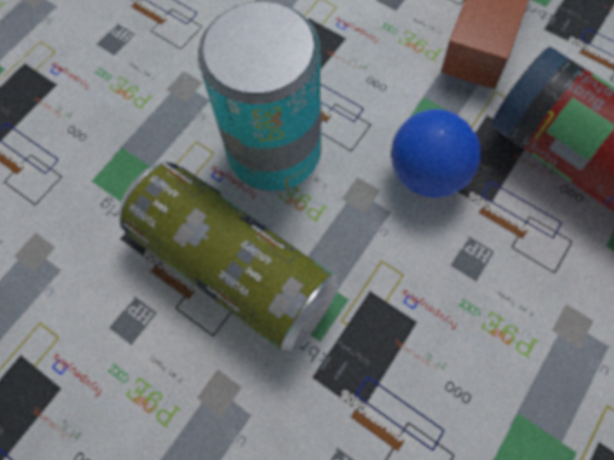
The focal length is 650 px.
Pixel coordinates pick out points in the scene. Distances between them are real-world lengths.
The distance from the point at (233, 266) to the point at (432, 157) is 13 centimetres.
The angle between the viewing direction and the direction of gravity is 20°.
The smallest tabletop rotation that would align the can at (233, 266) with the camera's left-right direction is 36°.
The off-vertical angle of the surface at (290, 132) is 0°.
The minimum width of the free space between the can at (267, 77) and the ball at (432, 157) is 5 centimetres.
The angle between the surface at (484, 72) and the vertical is 0°.
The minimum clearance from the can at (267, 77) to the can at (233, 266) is 2 centimetres.
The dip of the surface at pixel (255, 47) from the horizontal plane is 0°.
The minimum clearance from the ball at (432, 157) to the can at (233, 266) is 8 centimetres.
